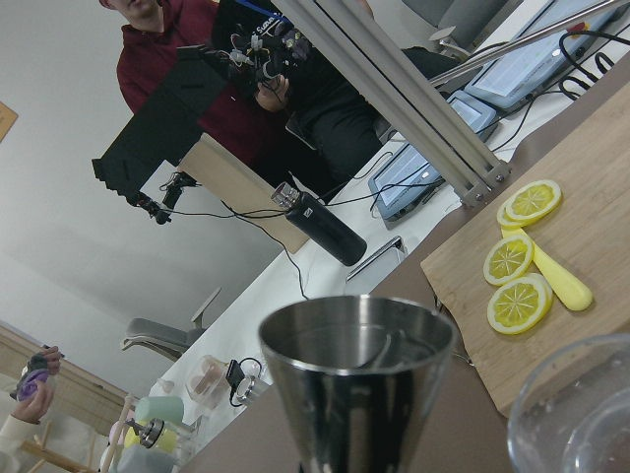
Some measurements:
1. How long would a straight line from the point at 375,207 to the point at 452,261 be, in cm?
Best guess: 55.5 cm.
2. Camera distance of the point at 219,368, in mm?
Its depth is about 1098 mm.
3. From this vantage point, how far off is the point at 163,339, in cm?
About 166.6 cm from the camera.
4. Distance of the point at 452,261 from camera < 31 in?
yes
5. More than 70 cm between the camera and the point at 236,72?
yes
